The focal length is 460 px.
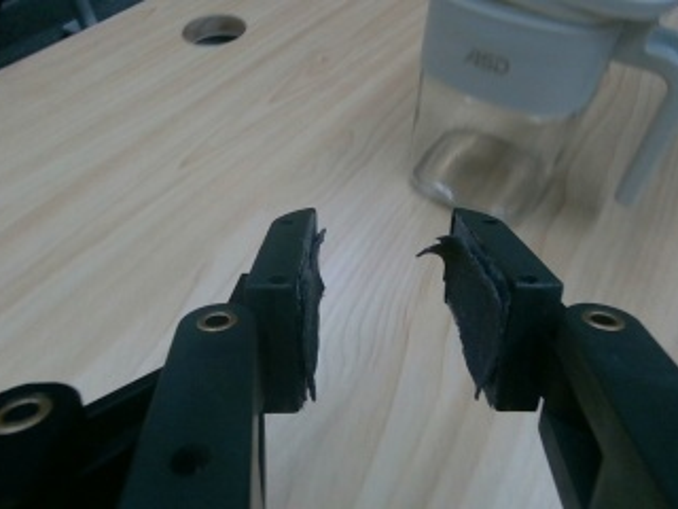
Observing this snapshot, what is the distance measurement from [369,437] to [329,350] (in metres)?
0.04

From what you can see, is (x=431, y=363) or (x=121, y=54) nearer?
(x=431, y=363)

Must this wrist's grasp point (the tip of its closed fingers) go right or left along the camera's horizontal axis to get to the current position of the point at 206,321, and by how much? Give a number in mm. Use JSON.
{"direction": "left", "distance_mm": 35}

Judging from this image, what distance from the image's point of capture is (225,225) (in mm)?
238

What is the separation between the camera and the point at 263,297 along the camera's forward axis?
3.11 inches

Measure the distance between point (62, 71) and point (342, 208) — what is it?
0.23 m

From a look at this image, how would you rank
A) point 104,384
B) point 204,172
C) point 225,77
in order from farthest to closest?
point 225,77 > point 204,172 > point 104,384

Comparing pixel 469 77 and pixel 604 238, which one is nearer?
pixel 469 77

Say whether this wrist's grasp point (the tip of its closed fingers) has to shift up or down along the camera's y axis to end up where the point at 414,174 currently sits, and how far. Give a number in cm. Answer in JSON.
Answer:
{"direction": "up", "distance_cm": 4.5}

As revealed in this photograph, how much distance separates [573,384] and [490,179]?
0.19 m

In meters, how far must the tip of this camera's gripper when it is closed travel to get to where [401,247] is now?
0.12

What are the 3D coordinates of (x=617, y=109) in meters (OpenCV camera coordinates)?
(0.184, -0.096, 0.296)

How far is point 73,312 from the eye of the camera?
8.20 inches

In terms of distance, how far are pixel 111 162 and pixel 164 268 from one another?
8.8 cm

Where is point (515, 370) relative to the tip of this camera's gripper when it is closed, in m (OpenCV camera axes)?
(0.019, 0.019, -0.029)

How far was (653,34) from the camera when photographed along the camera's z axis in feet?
0.53

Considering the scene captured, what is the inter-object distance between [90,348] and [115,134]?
14.4 cm

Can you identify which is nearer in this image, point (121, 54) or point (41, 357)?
point (41, 357)

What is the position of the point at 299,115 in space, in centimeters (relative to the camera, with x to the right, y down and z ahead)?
(-2.5, -8.8, 29.2)

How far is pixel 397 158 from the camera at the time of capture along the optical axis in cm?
26.8

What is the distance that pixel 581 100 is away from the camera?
0.18 m

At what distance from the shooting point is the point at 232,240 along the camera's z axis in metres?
0.23

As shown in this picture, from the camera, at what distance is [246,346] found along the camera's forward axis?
69mm

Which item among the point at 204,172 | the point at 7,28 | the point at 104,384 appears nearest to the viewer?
the point at 104,384

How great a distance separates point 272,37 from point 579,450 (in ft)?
1.16

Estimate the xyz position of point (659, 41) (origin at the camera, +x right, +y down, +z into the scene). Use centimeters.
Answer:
(11.8, -7.8, 16.4)

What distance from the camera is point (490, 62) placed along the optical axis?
0.572 ft
